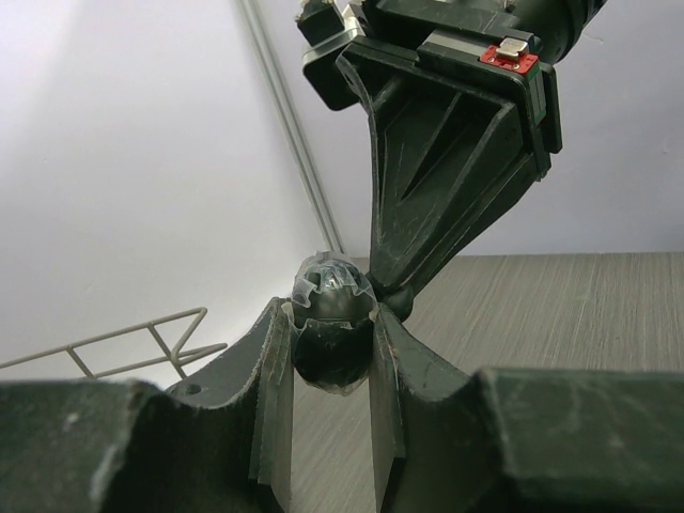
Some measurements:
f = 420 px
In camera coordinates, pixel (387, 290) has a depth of 6.3 inches.
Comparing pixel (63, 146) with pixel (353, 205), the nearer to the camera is pixel (63, 146).
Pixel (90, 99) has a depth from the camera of 24.2 inches.
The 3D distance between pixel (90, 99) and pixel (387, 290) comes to 25.6 inches.
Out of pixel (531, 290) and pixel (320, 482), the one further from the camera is pixel (531, 290).
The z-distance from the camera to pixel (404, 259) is 6.2 inches.
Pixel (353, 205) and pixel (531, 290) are 17.7 inches apart.
